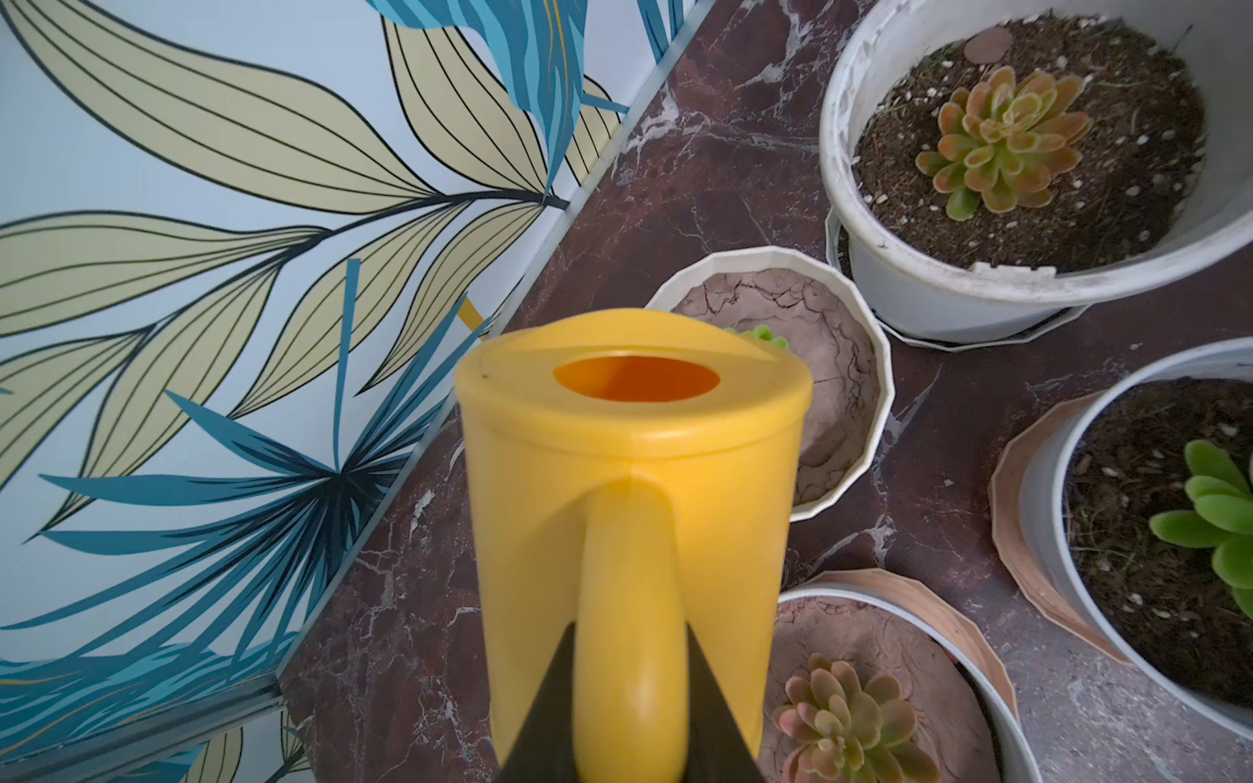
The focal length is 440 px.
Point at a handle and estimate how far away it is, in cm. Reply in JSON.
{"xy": [628, 626], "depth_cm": 5.9}
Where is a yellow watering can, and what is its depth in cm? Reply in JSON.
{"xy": [633, 417], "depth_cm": 8.1}
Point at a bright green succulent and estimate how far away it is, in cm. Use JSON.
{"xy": [850, 724], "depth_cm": 19.3}
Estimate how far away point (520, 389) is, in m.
0.093
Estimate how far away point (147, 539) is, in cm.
36.0
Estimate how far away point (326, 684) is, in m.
0.485
